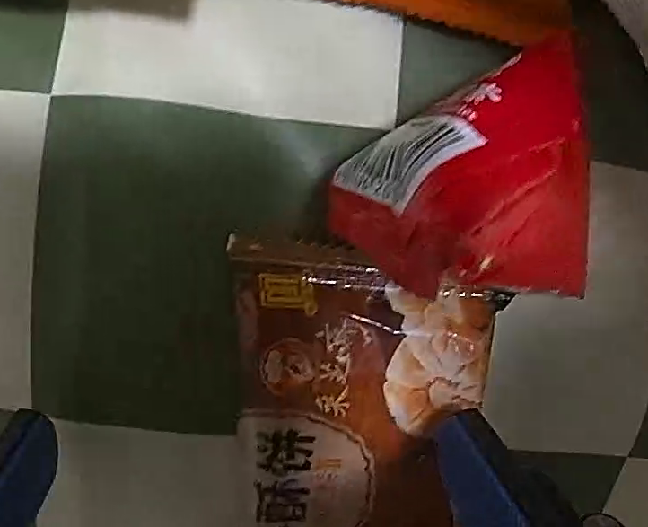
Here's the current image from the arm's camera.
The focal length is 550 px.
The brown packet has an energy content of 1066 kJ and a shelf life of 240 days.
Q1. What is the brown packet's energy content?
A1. The brown packet's energy content is 1066 kJ.

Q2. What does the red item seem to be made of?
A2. Thin, shiny plastic film

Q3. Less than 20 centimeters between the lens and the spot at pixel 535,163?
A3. yes

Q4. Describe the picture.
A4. A brown packet with Chinese writing and a red packet with a barcode lie on a green and white checked surface, with blue gripper jaws at the lower edge and part of an orange item at the top.

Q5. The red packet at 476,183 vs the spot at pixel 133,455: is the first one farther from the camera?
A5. no

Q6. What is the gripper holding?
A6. It doesn't seem to be holding anything, as its jaws are apart, though one overlaps the brown packet in view.

